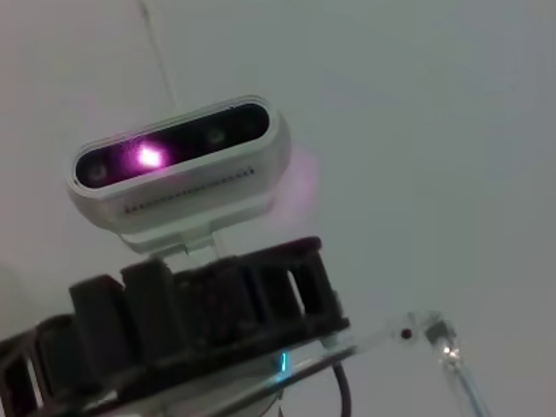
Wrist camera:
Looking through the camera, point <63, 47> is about 62.9 cm away.
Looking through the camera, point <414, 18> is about 65.6 cm away.
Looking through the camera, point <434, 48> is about 65.9 cm away.
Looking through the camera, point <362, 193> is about 65.5 cm away.
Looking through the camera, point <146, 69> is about 63.5 cm away.
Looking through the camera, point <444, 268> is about 66.4 cm away.
